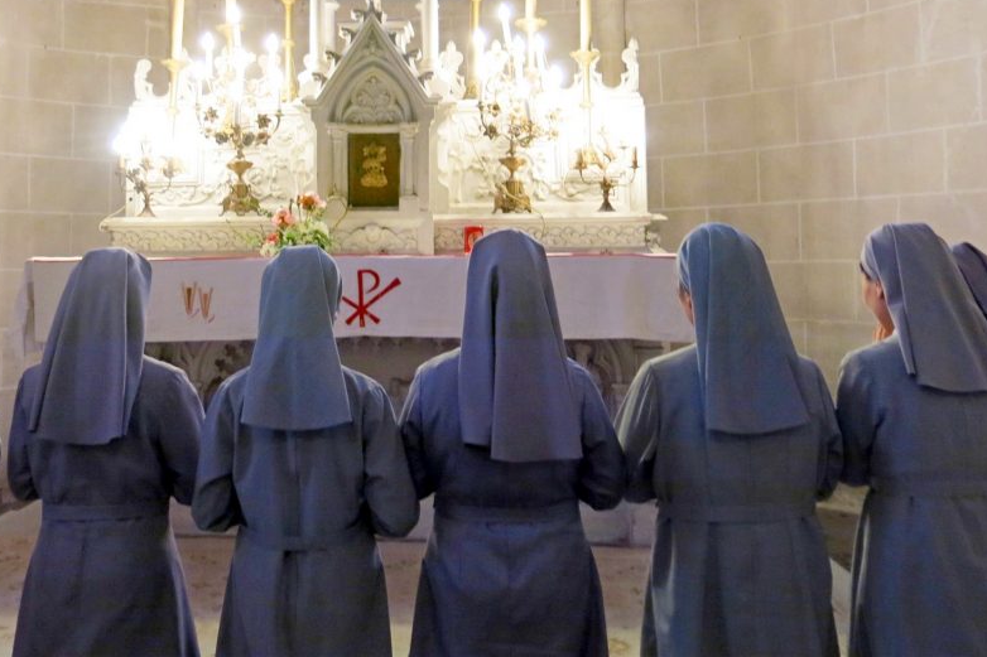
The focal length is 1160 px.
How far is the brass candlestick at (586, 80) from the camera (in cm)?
708.2
